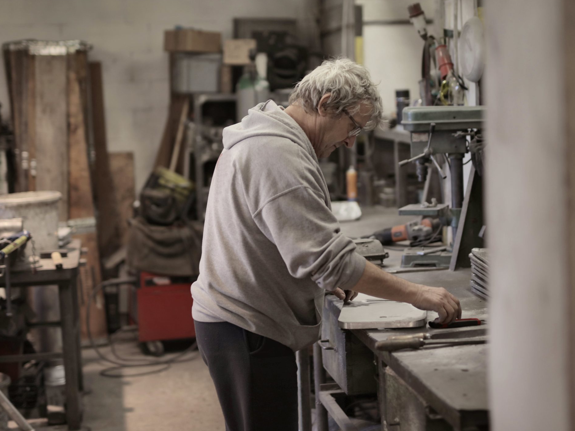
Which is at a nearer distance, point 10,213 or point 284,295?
point 284,295

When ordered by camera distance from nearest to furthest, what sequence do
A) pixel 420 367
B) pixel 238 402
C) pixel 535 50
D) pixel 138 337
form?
pixel 535 50
pixel 420 367
pixel 238 402
pixel 138 337

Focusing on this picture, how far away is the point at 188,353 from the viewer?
467 centimetres

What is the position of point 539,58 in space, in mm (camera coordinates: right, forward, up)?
(364, 1022, 228)

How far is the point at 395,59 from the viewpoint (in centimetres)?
453

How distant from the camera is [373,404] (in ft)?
10.7

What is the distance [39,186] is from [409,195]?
2475 millimetres

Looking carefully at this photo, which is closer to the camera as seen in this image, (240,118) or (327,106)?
(327,106)

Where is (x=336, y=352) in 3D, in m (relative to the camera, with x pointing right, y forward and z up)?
(0.14, 2.10, -0.40)

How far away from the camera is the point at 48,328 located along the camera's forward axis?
3848mm

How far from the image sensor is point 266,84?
4.77m

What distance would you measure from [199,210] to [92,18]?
1679 millimetres

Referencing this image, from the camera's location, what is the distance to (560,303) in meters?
1.02

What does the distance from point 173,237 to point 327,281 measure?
3.11 m

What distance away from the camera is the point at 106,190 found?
5263 millimetres

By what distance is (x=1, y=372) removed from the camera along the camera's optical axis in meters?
3.59

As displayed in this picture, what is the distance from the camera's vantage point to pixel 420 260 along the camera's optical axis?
2541 mm

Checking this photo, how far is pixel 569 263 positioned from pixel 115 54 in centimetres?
475

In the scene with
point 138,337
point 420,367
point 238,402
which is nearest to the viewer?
point 420,367

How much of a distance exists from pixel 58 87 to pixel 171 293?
160 centimetres

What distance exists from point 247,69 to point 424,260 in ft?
9.00

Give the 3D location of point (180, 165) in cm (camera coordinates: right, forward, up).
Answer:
(-80, 531, 38)

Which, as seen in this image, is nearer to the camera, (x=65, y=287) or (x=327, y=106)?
(x=327, y=106)
